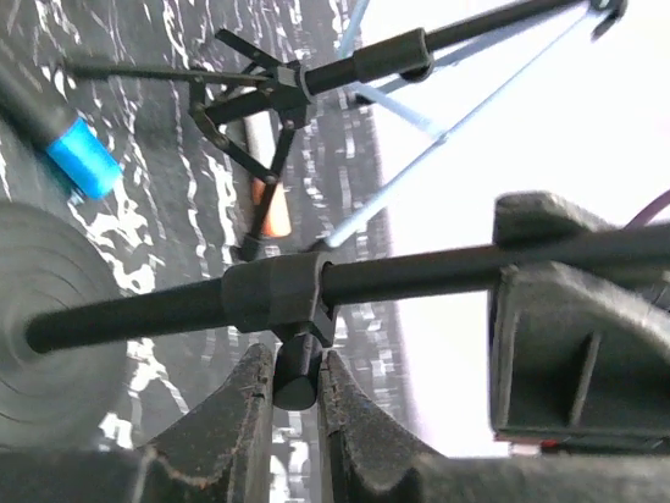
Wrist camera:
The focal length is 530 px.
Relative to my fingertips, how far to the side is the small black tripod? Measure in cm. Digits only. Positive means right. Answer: -0.8
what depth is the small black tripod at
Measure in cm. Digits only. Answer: 29.8
